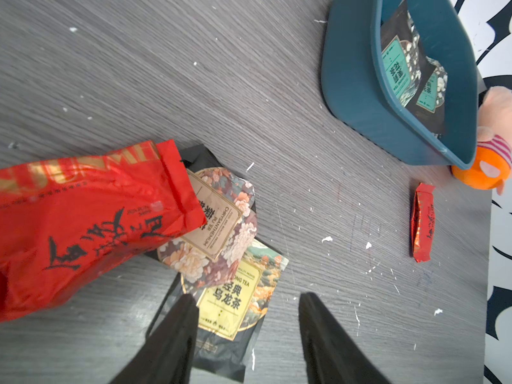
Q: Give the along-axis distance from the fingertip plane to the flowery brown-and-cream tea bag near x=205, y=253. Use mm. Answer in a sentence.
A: To be level with the flowery brown-and-cream tea bag near x=205, y=253, the gripper must still advance 48 millimetres.
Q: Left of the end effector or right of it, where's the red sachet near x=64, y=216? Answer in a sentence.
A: The red sachet near x=64, y=216 is positioned to the gripper's left.
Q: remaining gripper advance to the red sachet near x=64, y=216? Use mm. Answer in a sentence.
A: The red sachet near x=64, y=216 lies ahead of the gripper tips, along the gripper axis, by 15 millimetres.
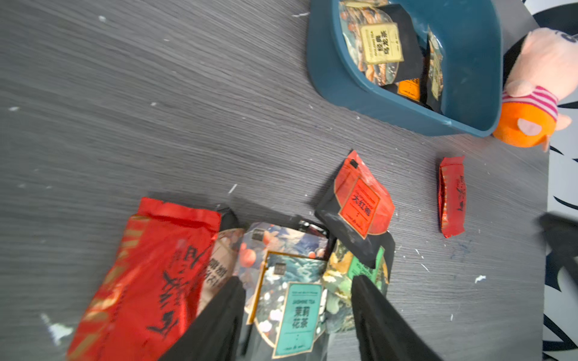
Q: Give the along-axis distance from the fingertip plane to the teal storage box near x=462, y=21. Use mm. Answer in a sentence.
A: To be level with the teal storage box near x=462, y=21, the gripper must still advance 247 millimetres.
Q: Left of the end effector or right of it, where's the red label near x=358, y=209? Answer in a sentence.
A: The red label near x=358, y=209 is positioned to the gripper's right.
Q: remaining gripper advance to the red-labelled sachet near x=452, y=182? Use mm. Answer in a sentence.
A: The red-labelled sachet near x=452, y=182 lies ahead of the gripper tips, along the gripper axis, by 184 millimetres.
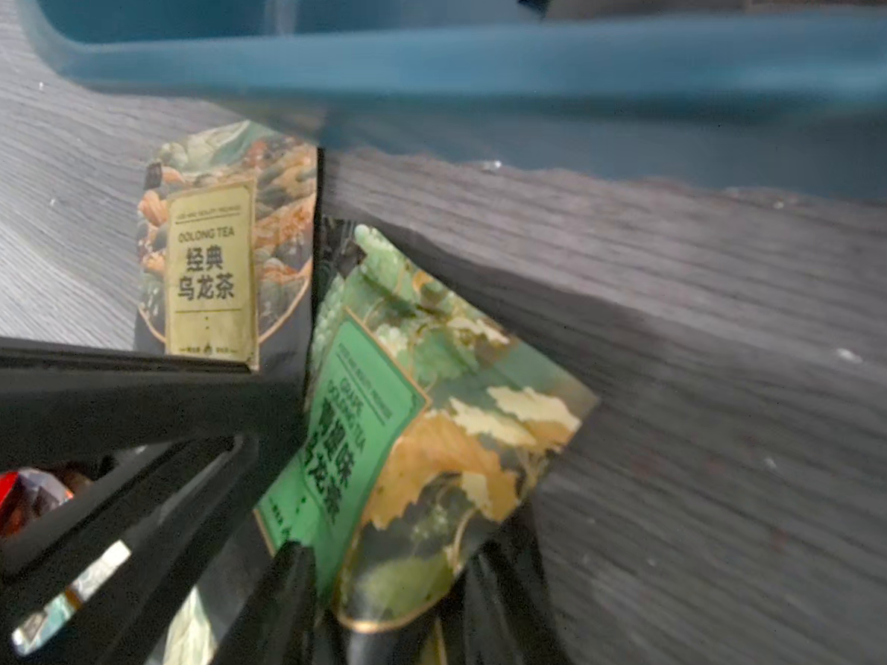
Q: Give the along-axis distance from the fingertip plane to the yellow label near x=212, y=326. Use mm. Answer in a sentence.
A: To be level with the yellow label near x=212, y=326, the gripper must still advance 53 millimetres.
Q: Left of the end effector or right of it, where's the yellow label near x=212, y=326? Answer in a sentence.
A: The yellow label near x=212, y=326 is positioned to the gripper's left.
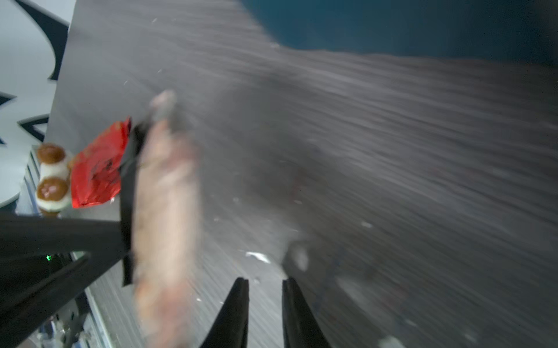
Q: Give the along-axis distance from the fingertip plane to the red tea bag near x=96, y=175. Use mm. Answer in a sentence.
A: To be level with the red tea bag near x=96, y=175, the gripper must still advance 104 millimetres.
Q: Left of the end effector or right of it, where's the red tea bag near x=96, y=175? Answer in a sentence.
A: The red tea bag near x=96, y=175 is positioned to the gripper's left.
